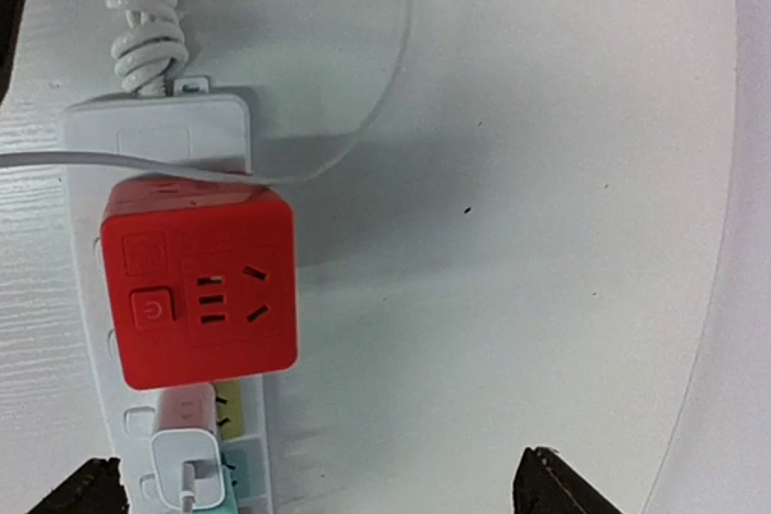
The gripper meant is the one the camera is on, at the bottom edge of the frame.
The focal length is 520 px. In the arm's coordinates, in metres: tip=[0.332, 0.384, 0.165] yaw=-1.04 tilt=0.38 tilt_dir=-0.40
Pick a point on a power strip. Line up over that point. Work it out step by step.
Power strip: at (155, 133)
Where the gripper would land: (239, 333)
Gap right in the picture ≈ -0.020 m
Gap up in the picture ≈ 0.062 m
Picture right, in the arm's axes = (cos(yaw), sin(yaw)) = (cos(-1.04), sin(-1.04)) = (0.506, -0.862)
Picture up, in the arm's axes = (-sin(yaw), cos(yaw)) = (0.862, 0.506)
Move = gap right * picture right + gap up * picture up = -0.020 * (0.506, -0.862) + 0.062 * (0.862, 0.506) = (0.043, 0.049) m
New position = tip + move = (0.332, 0.384) + (0.043, 0.049) = (0.375, 0.433) m
Distance to move = sqrt(0.043^2 + 0.049^2) = 0.065 m
Lined up before the move (within 0.02 m)? 0.065 >= 0.02, so no
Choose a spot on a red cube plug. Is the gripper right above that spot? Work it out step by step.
Red cube plug: at (201, 279)
Where the gripper would land: (239, 333)
Gap right in the picture ≈ -0.011 m
Gap up in the picture ≈ 0.019 m
Picture right, in the arm's axes = (cos(yaw), sin(yaw)) = (cos(-1.04), sin(-1.04)) = (0.506, -0.862)
Picture up, in the arm's axes = (-sin(yaw), cos(yaw)) = (0.862, 0.506)
Move = gap right * picture right + gap up * picture up = -0.011 * (0.506, -0.862) + 0.019 * (0.862, 0.506) = (0.011, 0.019) m
New position = tip + move = (0.332, 0.384) + (0.011, 0.019) = (0.343, 0.403) m
Distance to move = sqrt(0.011^2 + 0.019^2) = 0.022 m
Lined up (within 0.02 m)? 0.022 >= 0.02, so no
